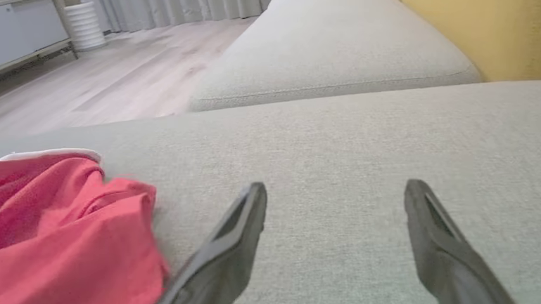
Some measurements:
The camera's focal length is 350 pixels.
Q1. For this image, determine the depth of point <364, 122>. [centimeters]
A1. About 34.5 centimeters.

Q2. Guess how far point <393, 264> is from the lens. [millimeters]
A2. About 189 millimeters.

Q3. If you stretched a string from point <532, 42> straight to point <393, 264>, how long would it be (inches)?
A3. About 19.9 inches.

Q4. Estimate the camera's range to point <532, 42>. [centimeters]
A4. About 48.3 centimeters.

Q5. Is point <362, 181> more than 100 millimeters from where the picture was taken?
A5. Yes.

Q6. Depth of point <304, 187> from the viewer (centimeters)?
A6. About 26.4 centimeters.

